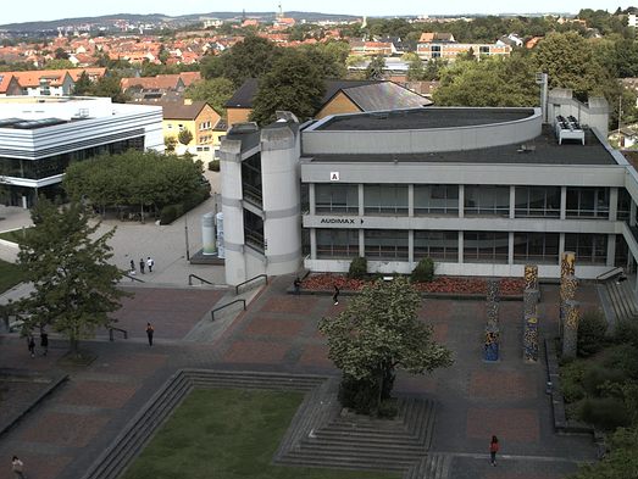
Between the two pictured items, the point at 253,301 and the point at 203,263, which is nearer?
the point at 253,301

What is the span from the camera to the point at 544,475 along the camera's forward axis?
2791 cm

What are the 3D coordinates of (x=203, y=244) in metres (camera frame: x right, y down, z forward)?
(-7.89, 0.33, 59.13)

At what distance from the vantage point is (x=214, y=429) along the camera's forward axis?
105ft

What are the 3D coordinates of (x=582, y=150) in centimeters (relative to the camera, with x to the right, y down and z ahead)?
(1572, -531, 5264)

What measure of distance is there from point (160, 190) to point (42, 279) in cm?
3114

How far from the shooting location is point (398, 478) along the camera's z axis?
28546 millimetres

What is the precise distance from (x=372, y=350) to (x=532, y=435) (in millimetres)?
6319

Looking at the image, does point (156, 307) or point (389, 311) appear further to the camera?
point (156, 307)

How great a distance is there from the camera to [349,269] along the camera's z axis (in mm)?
48746

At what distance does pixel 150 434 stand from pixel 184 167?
42.2 m

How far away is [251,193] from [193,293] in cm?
657

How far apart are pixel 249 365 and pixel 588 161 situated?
23271mm

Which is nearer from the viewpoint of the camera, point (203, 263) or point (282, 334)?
point (282, 334)

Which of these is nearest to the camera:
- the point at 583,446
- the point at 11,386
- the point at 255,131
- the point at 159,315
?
the point at 583,446

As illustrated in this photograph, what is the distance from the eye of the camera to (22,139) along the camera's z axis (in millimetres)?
74554

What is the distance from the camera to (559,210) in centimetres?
4699

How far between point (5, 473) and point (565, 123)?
1678 inches

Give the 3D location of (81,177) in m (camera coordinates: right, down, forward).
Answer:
(-19.56, -5.12, 71.19)

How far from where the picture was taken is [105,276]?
3780 centimetres

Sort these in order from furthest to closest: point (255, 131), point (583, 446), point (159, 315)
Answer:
point (255, 131) > point (159, 315) > point (583, 446)

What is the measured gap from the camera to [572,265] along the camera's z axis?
125ft

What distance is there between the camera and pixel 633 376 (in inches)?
1297
